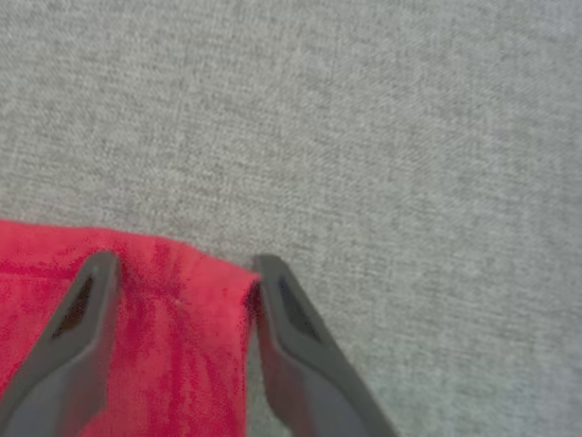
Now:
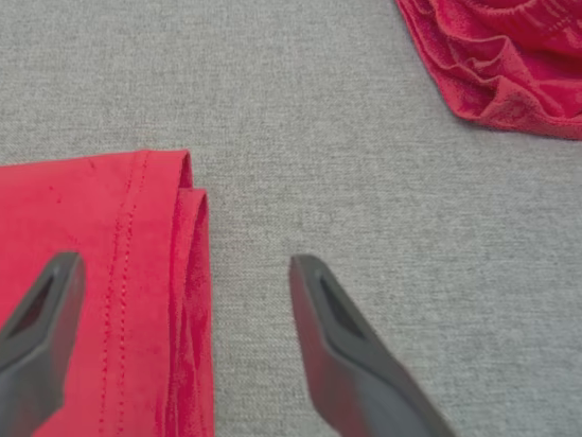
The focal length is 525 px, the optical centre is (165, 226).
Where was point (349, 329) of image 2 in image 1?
on the gripper
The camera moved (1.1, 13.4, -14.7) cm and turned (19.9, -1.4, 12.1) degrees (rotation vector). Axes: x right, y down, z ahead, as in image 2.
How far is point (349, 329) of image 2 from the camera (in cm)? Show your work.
In image 1: it moves with the camera, so can't triangulate
Depth ≈ 8.4 cm
